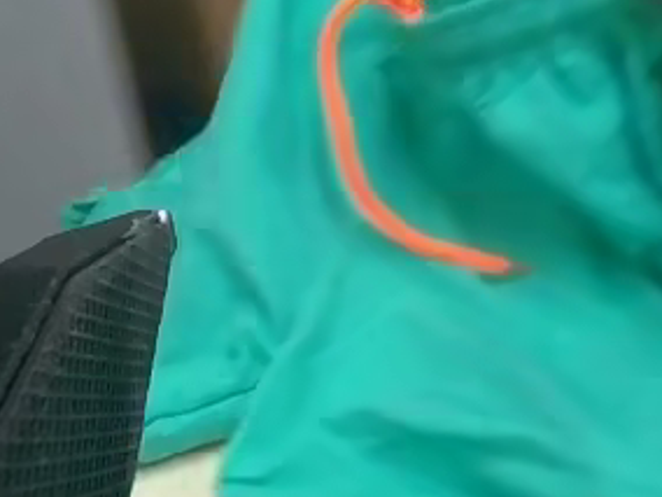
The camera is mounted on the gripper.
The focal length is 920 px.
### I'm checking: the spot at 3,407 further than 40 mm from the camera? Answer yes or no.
Yes.

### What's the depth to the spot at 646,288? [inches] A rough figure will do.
13 in.

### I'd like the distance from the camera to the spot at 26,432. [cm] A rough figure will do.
7 cm.

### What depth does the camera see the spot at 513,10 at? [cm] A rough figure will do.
29 cm.

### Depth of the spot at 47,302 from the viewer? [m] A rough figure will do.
0.08 m.

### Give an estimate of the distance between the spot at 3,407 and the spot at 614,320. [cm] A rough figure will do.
29 cm.

